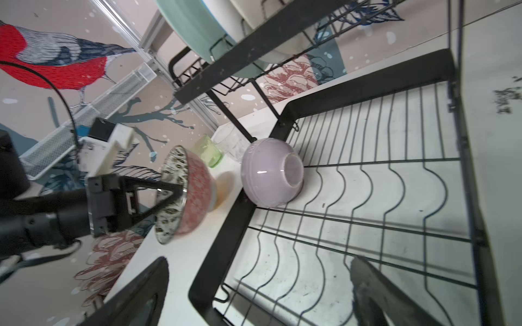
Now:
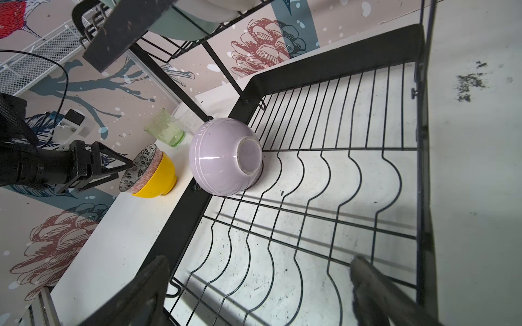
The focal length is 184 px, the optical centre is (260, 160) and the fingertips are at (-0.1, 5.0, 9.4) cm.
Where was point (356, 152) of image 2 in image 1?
[396, 164]
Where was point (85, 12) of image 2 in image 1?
[176, 64]
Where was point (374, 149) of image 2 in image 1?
[415, 161]
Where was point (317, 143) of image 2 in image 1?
[355, 158]
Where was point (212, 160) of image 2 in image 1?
[260, 174]
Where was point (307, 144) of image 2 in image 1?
[345, 159]
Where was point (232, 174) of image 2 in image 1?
[278, 187]
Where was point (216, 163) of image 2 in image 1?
[264, 177]
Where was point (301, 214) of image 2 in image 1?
[347, 222]
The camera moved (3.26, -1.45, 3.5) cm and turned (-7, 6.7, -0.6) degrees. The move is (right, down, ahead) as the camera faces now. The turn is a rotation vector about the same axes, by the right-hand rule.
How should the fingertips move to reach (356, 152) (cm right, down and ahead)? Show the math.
In image 1: (396, 164)
Lens distortion: small
With the camera's turn undone = (396, 164) rotated by (7, -6.7, 0.6) degrees = (366, 143)
Parallax in x = 366 - 356 = 10 px
Pixels from centre = 366 - 260 = 106 px
Depth = (focal length · move right - pixels from centre · move ahead) / parallax = (184 · 3.26 - 106 · 3.5) / 10 = (599.84 - 371) / 10 = 228.84 / 10 = 22.9 cm
Right of the camera = (x - centre x) · depth / focal length = (356 - 260) · 22.9 / 184 = 11.9 cm
Down from the camera = (y - centre y) · depth / focal length = (152 - 160) · 22.9 / 184 = -1.0 cm
Offset = (right, down, depth) - fingertips = (11.9, -1.0, 22.9) - (-0.1, 5.0, 9.4) = (12.0, -6.0, 13.5) cm
Is that point where the fingertips would close? no
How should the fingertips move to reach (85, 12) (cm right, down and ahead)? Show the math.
In image 1: (176, 64)
Lens distortion: small
With the camera's turn undone = (176, 64) rotated by (7, -6.7, 0.6) degrees = (141, 24)
Parallax in x = 141 - 85 = 56 px
Pixels from centre = 141 - 260 = -119 px
Depth = (focal length · move right - pixels from centre · move ahead) / parallax = (184 · 3.26 - (-119) · 3.5) / 56 = (599.84 - (-416.5)) / 56 = 1016.34 / 56 = 18.1 cm
Right of the camera ≈ -17.3 cm
Down from the camera ≈ -13.7 cm
Offset = (right, down, depth) - fingertips = (-17.3, -13.7, 18.1) - (-0.1, 5.0, 9.4) = (-17.2, -18.7, 8.7) cm
Is that point where the fingertips would close? no
